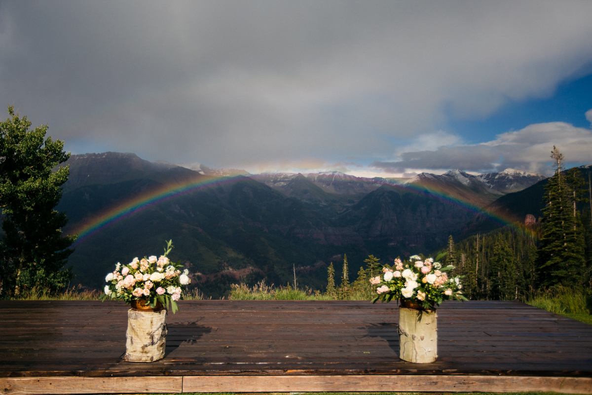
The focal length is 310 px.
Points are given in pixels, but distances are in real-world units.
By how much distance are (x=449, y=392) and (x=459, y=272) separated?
70716mm

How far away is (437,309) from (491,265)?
235 ft

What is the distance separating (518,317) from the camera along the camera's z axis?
5.83 m

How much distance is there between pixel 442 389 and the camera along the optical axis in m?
3.30

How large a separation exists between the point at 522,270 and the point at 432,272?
7400 cm

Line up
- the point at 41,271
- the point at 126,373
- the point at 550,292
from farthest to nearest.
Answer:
the point at 41,271 → the point at 550,292 → the point at 126,373

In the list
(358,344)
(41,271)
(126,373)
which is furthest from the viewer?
(41,271)

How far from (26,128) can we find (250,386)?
50.1 ft

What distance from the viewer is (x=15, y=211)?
43.7ft

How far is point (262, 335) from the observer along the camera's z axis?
465 cm

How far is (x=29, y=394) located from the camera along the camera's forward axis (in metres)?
3.22

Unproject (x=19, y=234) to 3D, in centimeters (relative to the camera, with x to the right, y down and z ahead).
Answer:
(-1289, 172, 1438)

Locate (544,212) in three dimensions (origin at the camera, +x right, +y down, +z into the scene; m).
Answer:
(29.24, 1.71, 36.19)

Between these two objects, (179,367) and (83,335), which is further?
(83,335)

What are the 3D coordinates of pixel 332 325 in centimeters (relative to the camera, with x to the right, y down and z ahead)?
(62, 218, 526)

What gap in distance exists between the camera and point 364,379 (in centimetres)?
329

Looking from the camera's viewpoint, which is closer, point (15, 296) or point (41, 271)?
point (15, 296)

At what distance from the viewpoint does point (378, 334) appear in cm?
475

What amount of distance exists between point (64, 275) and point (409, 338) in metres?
17.4

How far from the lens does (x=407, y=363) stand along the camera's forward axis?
3549mm

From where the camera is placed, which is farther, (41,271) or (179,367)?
(41,271)

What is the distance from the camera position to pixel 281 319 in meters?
5.58

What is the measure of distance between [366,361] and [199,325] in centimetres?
290
